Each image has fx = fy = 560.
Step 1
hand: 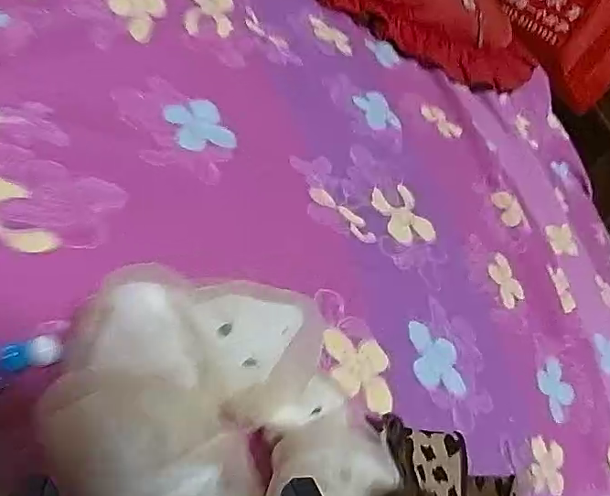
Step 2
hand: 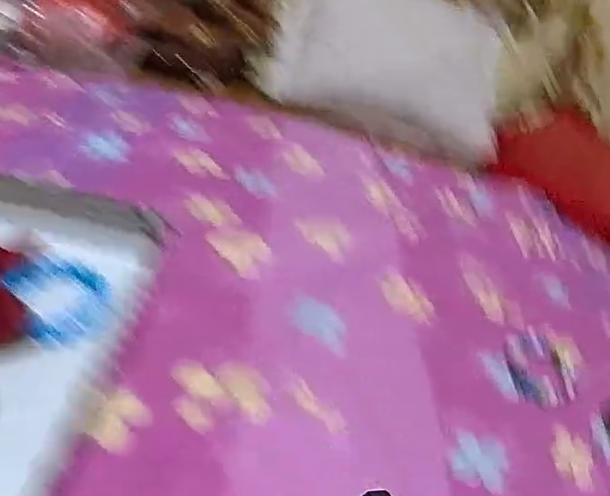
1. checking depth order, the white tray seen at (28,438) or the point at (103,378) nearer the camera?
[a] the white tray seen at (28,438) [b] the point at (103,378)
a
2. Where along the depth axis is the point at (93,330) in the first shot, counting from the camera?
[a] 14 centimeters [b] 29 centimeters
a
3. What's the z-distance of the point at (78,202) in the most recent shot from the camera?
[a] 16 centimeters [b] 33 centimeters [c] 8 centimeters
b
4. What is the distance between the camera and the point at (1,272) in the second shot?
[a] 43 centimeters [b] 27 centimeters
b
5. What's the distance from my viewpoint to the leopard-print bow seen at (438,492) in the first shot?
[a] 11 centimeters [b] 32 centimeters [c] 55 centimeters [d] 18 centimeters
d
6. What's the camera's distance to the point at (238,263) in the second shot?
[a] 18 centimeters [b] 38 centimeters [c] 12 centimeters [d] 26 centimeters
b
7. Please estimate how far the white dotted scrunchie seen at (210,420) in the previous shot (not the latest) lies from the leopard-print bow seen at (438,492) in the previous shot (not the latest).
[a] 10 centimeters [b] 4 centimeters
a
